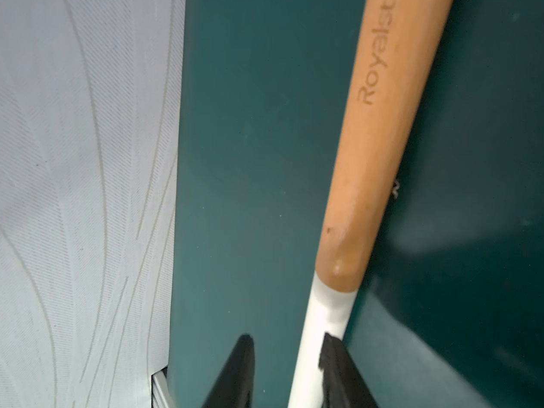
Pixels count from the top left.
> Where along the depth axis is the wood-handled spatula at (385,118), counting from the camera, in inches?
3.0 inches.
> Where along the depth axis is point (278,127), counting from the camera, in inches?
5.1 inches.
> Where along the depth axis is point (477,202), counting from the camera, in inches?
2.9 inches.
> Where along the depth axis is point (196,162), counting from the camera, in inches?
7.9 inches.
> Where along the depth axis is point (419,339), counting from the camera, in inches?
3.7 inches.
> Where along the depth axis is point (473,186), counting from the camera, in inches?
2.9 inches.
